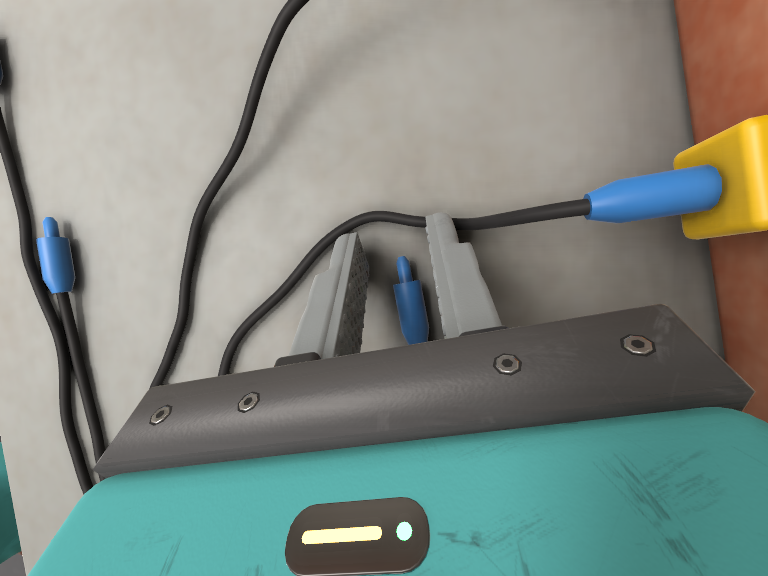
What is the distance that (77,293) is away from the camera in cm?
19.1

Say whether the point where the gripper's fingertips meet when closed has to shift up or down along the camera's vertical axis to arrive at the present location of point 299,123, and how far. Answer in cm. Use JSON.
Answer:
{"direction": "up", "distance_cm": 6.1}

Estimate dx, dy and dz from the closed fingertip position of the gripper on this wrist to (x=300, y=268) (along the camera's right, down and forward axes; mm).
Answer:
(-46, 11, 11)

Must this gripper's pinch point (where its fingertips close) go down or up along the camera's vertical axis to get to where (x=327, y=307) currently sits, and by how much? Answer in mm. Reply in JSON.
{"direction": "down", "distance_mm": 27}

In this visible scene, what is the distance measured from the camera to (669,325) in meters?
0.056

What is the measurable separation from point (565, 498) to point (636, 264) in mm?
138

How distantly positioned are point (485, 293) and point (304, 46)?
0.505 feet

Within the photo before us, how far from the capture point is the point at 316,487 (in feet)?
0.160

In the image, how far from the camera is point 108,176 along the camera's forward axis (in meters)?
0.184

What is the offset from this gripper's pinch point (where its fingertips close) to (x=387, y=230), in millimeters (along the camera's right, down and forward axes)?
(-4, -7, 8)

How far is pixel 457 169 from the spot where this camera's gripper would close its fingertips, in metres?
0.044

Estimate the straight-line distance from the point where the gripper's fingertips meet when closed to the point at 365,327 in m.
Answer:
0.044

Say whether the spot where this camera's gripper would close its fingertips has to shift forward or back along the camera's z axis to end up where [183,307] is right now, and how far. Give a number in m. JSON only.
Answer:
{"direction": "forward", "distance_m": 0.023}

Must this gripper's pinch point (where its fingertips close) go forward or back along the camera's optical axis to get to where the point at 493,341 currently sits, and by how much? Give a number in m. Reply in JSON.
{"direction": "back", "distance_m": 0.089}

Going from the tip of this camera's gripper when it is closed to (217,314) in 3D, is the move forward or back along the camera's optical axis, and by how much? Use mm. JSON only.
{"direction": "forward", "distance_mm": 26}

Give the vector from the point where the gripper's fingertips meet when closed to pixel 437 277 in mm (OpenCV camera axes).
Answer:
(12, 17, -46)

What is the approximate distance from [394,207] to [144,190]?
138mm

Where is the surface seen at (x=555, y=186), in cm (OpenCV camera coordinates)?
(7.6, -4.5, 14.6)

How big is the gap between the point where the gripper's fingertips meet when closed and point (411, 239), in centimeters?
1.0

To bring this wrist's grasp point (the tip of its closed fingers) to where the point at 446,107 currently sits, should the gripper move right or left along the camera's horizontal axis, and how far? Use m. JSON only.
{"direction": "right", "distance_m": 0.023}
